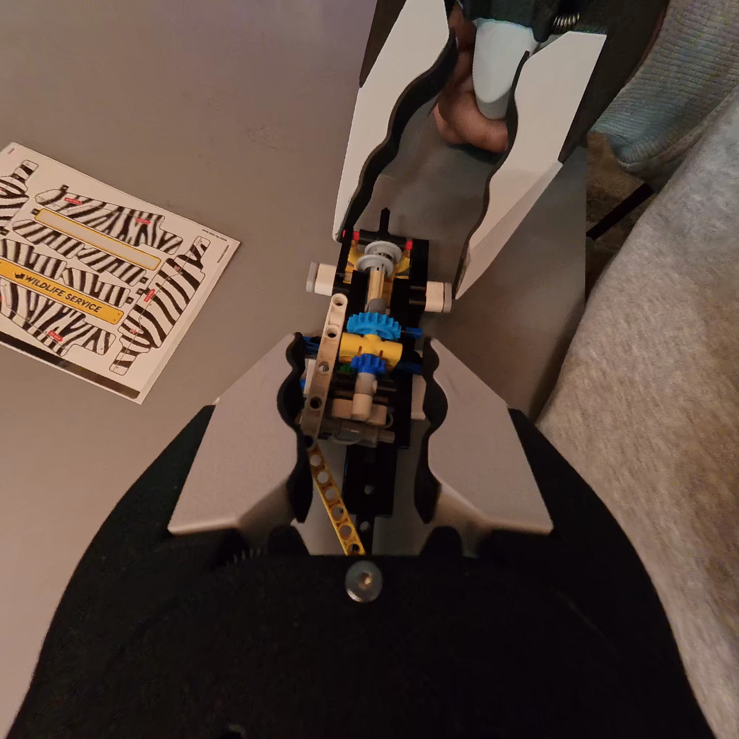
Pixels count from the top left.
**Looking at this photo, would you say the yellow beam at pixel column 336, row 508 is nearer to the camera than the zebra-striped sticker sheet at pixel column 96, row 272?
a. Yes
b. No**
a

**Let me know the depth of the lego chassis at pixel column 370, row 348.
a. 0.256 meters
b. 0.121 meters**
b

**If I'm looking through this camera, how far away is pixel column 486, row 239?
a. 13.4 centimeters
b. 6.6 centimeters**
a

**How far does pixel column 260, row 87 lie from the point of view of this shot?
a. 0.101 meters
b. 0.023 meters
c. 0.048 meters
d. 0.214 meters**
d

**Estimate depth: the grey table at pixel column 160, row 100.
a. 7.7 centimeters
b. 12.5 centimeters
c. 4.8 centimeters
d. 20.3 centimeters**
d

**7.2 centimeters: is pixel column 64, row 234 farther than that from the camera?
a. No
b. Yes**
b

